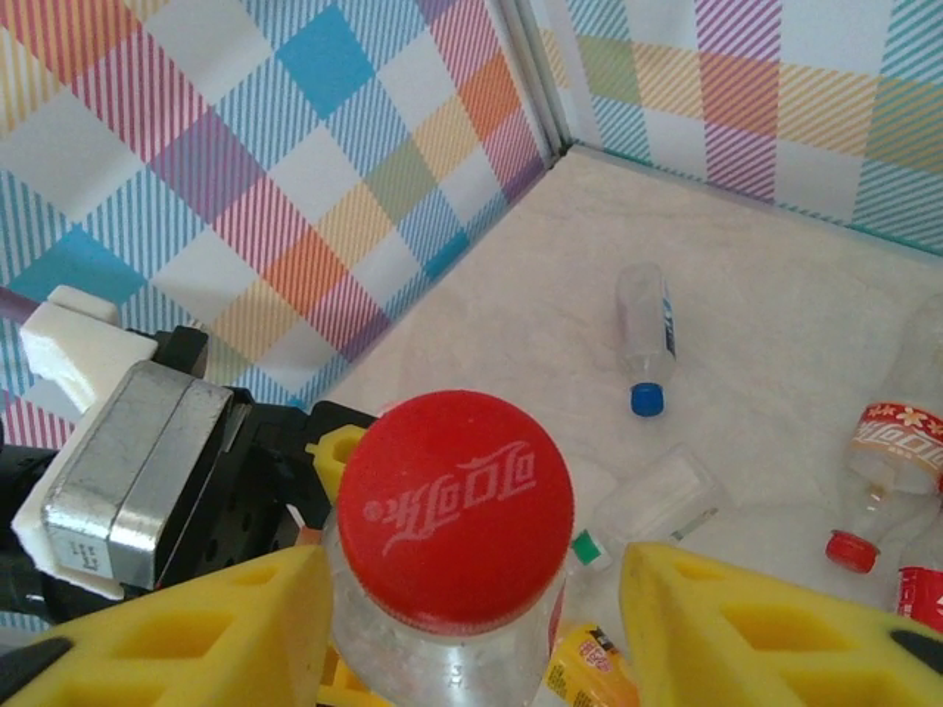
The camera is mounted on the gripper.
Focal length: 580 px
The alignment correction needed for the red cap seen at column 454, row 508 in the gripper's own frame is 0.3 cm to the left and 2.5 cm up.
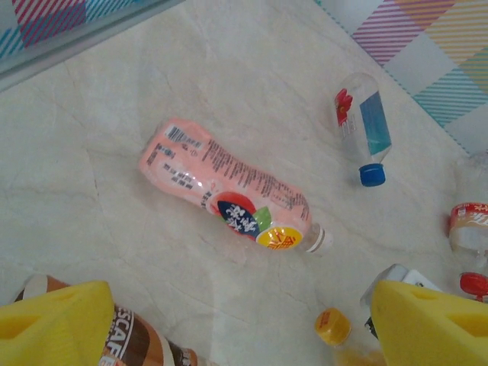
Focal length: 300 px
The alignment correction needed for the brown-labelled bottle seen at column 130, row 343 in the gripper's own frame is 7.5 cm to the left and 11.3 cm down.
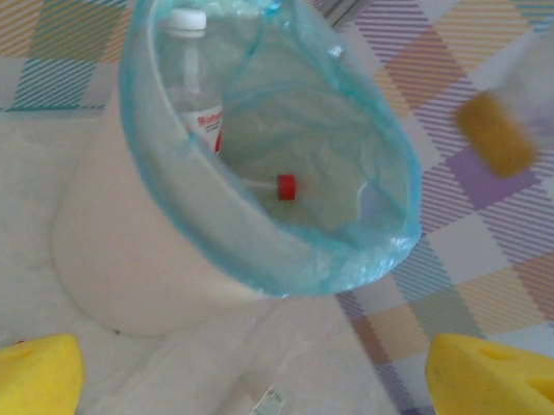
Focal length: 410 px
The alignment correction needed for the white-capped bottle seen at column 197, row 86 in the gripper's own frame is 4.6 cm to the left and 0.8 cm up.
